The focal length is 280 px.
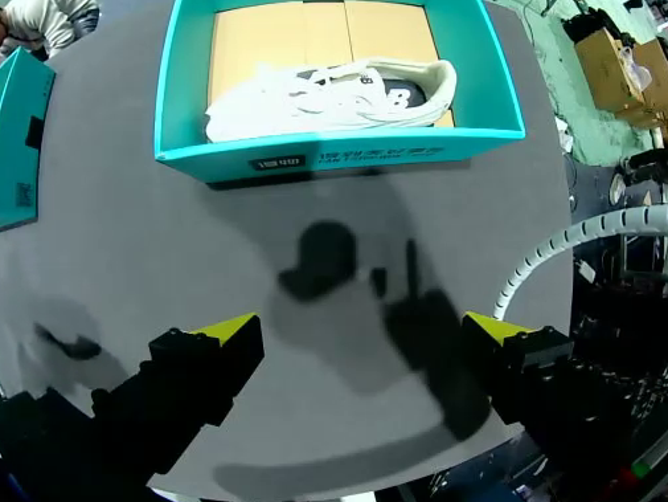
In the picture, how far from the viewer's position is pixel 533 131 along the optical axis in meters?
0.380

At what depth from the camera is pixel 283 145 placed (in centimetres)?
21.3

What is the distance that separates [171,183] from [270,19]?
282 mm

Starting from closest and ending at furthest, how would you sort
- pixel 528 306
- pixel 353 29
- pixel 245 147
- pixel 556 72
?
pixel 245 147 < pixel 353 29 < pixel 528 306 < pixel 556 72

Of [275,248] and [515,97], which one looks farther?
[275,248]

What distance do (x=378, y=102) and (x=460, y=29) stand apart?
19.6cm

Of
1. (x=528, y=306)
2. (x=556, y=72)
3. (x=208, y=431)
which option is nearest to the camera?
(x=208, y=431)

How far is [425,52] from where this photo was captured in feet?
1.107

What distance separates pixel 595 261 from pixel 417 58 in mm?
2028

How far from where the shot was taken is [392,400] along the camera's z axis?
39.1 cm

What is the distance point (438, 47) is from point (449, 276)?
0.360 metres

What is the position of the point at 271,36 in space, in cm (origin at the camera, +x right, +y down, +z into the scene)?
(-10.0, -30.3, 31.1)

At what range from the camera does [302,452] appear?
1.259ft

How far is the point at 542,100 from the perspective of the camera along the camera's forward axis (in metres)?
0.378

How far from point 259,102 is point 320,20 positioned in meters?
0.206

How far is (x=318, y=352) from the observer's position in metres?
0.370

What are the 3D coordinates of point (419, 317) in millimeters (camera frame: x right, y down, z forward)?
(121, 97, 382)

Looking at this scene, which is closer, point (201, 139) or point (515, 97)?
point (515, 97)

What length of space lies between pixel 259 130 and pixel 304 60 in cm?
15.9

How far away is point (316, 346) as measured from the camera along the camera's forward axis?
0.370m

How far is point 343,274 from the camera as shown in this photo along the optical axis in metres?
0.364

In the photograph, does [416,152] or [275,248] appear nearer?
[416,152]

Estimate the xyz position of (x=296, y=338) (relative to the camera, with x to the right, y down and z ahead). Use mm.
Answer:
(-51, 118, 365)
